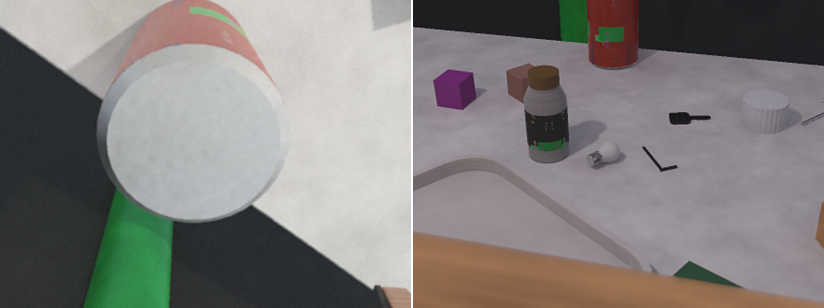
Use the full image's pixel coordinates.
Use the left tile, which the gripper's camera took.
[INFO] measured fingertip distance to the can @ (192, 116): 63 mm
